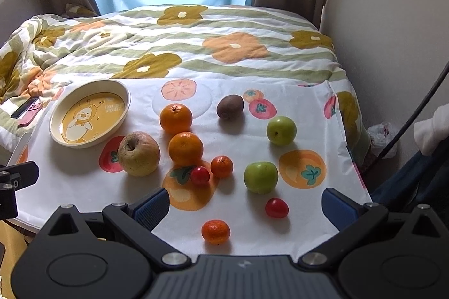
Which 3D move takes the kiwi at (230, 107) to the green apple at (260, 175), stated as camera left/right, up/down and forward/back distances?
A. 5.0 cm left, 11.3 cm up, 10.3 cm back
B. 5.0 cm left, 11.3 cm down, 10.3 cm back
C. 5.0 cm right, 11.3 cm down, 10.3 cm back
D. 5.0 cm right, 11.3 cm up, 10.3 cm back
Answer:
C
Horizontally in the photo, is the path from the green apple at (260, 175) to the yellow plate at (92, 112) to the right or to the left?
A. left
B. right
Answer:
A
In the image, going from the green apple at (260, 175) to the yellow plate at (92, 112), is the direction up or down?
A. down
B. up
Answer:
B
